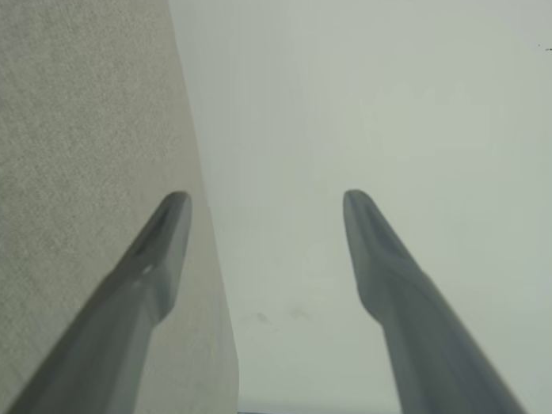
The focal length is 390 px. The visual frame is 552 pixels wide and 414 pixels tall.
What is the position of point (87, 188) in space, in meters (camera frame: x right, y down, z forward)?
(-0.095, -0.009, 0.195)

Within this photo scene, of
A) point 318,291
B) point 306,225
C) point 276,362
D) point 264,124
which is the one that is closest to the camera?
point 264,124

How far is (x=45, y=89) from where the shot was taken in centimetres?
16.6

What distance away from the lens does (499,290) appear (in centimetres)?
86.3

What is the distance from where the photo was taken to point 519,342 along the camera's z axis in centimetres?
97.3

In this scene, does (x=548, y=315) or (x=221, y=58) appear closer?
(x=221, y=58)

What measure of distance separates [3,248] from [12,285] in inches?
0.61

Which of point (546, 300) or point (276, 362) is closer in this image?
point (546, 300)

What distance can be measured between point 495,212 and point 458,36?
35.5 cm

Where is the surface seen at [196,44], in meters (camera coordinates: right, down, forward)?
(-0.125, -0.253, 0.586)

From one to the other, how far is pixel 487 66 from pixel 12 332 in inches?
24.99

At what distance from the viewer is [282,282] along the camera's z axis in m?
0.930

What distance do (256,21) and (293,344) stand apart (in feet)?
2.740

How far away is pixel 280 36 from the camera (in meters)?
0.563

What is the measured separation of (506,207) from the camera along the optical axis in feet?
2.356

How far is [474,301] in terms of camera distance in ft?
2.930

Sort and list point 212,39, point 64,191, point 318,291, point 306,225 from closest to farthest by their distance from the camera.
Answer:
point 64,191 → point 212,39 → point 306,225 → point 318,291

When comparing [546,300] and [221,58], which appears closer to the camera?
[221,58]

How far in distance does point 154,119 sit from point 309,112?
39.8 centimetres

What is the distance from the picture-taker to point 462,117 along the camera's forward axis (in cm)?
61.3

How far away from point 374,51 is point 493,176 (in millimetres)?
320

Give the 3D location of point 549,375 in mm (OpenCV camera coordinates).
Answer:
(665, 412, 948)

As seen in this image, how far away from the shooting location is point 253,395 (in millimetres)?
1258
